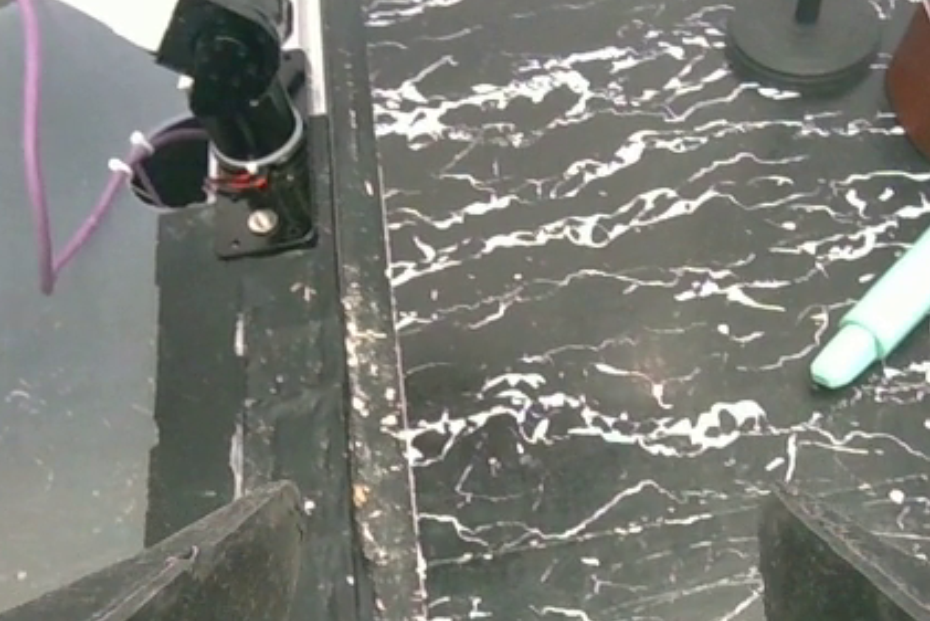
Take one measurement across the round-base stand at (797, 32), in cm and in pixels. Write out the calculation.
Actual size ≈ 10.6 cm
Opposite edges: (734, 12), (873, 57)
Size in the image = √((873 − 734)² + (57 − 12)²) = 146 px
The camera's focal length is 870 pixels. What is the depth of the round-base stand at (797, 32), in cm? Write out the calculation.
Depth = focal length × actual size / size in the image = 870 × 10.6 / 146 = 63.2 cm
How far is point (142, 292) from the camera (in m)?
0.58
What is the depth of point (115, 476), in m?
0.51
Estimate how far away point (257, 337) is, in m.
0.55
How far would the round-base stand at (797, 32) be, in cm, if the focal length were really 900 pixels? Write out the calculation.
Depth = focal length × actual size / size in the image = 900 × 10.6 / 146 = 65.3 cm
